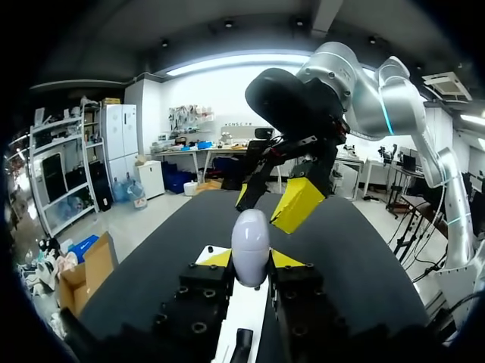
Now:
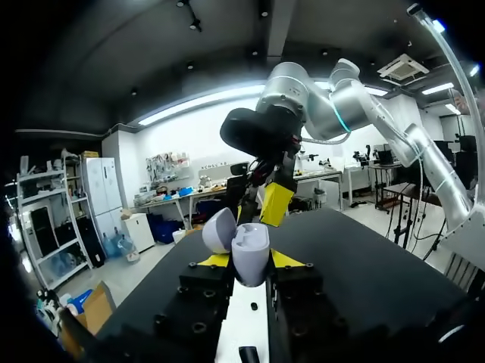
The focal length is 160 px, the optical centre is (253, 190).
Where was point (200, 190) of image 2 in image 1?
[220, 146]
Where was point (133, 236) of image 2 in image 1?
[144, 182]
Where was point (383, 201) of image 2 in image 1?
[395, 205]
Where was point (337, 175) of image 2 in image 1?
[359, 164]
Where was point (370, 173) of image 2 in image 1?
[390, 172]
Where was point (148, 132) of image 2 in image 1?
[176, 83]
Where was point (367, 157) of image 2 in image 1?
[391, 156]
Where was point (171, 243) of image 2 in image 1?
[181, 193]
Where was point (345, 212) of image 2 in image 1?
[356, 204]
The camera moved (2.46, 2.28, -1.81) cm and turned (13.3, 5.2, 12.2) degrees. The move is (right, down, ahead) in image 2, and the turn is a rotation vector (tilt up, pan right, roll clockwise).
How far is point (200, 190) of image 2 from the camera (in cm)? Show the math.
Same point in image 1: (220, 146)
Lens distortion: small
Without the rotation = (220, 146) rotated by (-13.3, -5.2, -12.2) degrees = (201, 193)
Shift in y = 193 - 190 = 3 px, too small to triangulate
Depth ≈ 283.7 cm
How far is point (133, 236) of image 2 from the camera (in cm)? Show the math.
Same point in image 1: (144, 182)
Lens distortion: too large to triangulate
Depth ≈ 199.8 cm
